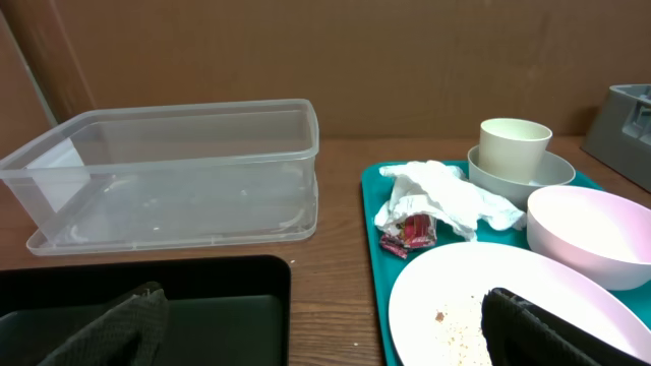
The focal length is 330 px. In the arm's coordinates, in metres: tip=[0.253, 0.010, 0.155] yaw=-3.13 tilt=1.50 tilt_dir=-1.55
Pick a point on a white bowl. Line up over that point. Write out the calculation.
White bowl: pixel (588, 227)
Going straight down, the gripper lands: below the picture
Offset right in the picture ≈ 0.272 m
Offset up in the picture ≈ 0.211 m
Picture right, in the arm's axes = (cos(yaw), sin(yaw)) = (cos(-3.13), sin(-3.13)) = (-1.000, -0.012)
Picture up, in the arm's axes = (-sin(yaw), cos(yaw)) = (0.012, -1.000)
Move = offset right × picture right + offset up × picture up = 0.272 × (-1.000, -0.012) + 0.211 × (0.012, -1.000) = (-0.269, -0.214) m
Goal = tip + move = (0.253, 0.010) + (-0.269, -0.214) = (-0.016, -0.204) m
Length of the move = √((-0.269)² + (-0.214)²) = 0.344 m
Already lined up (within 0.02 m)? 0.344 ≥ 0.02, so no
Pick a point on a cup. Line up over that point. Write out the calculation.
Cup: pixel (516, 159)
Going straight down, the gripper lands: below the picture
Offset right in the picture ≈ 0.219 m
Offset up in the picture ≈ 0.283 m
Picture right, in the arm's axes = (cos(yaw), sin(yaw)) = (cos(-3.13), sin(-3.13)) = (-1.000, -0.012)
Picture up, in the arm's axes = (-sin(yaw), cos(yaw)) = (0.012, -1.000)
Move = offset right × picture right + offset up × picture up = 0.219 × (-1.000, -0.012) + 0.283 × (0.012, -1.000) = (-0.216, -0.286) m
Goal = tip + move = (0.253, 0.010) + (-0.216, -0.286) = (0.037, -0.276) m
Length of the move = √((-0.216)² + (-0.286)²) = 0.358 m
Already lined up (within 0.02 m)? 0.358 ≥ 0.02, so no
